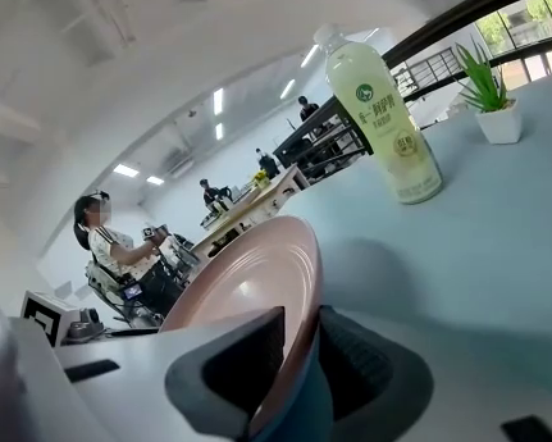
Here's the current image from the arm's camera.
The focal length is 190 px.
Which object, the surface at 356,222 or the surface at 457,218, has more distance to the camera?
The surface at 356,222.

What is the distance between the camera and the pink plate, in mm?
202 millimeters.

